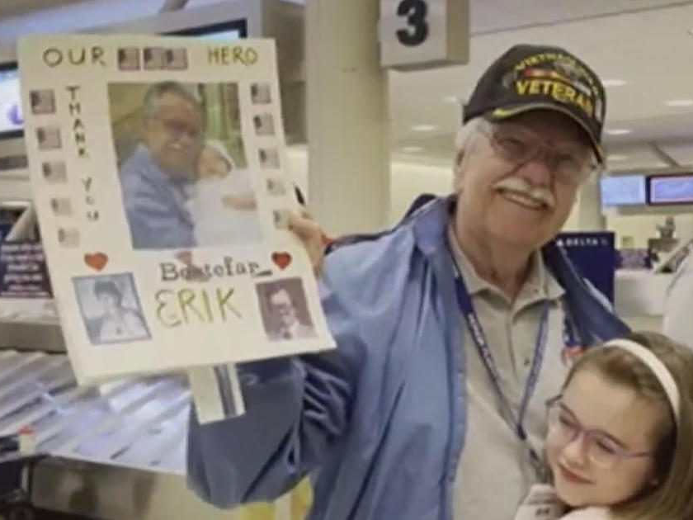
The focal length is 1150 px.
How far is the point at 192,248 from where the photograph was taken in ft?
3.88

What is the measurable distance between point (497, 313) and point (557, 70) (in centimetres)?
33

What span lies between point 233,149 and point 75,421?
12.2ft

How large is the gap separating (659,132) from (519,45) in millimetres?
15448

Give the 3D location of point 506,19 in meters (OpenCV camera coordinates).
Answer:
(1.12, -1.67, 8.01)

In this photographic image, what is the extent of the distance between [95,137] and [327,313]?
15.9 inches

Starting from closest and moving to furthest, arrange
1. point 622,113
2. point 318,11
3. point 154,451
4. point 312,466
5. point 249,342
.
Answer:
point 249,342 → point 312,466 → point 154,451 → point 318,11 → point 622,113

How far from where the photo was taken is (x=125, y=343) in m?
1.09

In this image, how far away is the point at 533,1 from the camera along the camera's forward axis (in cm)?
739

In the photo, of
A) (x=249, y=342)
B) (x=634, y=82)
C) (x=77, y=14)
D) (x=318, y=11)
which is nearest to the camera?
(x=249, y=342)

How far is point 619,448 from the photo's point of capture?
143cm

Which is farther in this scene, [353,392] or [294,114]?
[294,114]

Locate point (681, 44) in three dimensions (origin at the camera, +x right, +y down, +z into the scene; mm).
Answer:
(2641, -1693, 9044)

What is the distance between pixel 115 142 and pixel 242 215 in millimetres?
157

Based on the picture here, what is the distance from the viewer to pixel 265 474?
1.35 m

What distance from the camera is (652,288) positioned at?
28.8 feet

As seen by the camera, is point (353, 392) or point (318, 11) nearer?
point (353, 392)

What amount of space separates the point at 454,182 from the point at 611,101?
1147 centimetres

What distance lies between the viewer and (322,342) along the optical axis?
1.24 metres

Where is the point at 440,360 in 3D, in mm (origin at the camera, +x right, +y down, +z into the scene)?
(118, 127, 1457)

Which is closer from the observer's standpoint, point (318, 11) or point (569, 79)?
point (569, 79)

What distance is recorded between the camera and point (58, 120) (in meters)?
1.13

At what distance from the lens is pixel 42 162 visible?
1122 millimetres
